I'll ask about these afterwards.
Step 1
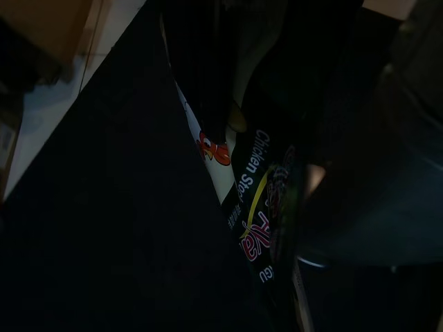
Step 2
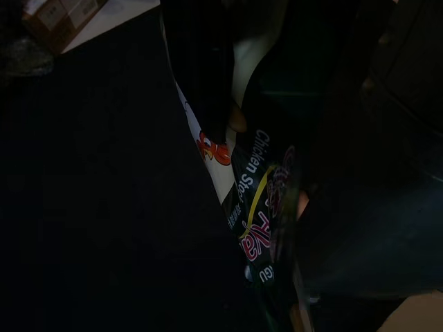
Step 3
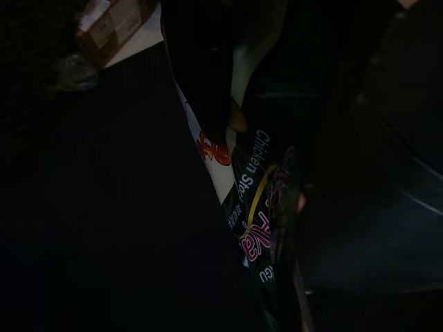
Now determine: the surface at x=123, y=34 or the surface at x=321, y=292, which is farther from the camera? The surface at x=123, y=34.
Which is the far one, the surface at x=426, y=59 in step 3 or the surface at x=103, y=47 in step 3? The surface at x=103, y=47 in step 3.
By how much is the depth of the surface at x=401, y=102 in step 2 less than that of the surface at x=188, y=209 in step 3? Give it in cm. 47.0 centimeters.
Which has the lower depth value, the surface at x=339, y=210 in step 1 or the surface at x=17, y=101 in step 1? The surface at x=339, y=210 in step 1.
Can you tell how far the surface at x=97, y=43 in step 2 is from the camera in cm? 54.6 centimeters.
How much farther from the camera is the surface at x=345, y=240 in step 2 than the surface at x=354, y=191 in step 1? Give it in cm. 5.6 centimeters.
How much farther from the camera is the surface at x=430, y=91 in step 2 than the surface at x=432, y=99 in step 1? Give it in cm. 2.6 centimeters.
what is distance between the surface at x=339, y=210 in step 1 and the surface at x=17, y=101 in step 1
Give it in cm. 96.3 centimeters.
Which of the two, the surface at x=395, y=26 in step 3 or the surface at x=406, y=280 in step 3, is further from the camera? The surface at x=406, y=280 in step 3.
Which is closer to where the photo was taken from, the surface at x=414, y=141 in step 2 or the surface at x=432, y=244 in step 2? The surface at x=414, y=141 in step 2.
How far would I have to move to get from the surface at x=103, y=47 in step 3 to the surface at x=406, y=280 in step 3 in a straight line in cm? 61.1 centimeters.
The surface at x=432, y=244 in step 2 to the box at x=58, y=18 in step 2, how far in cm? 65.8 centimeters.
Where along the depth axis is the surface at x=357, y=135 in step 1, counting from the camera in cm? 11.1 centimeters.
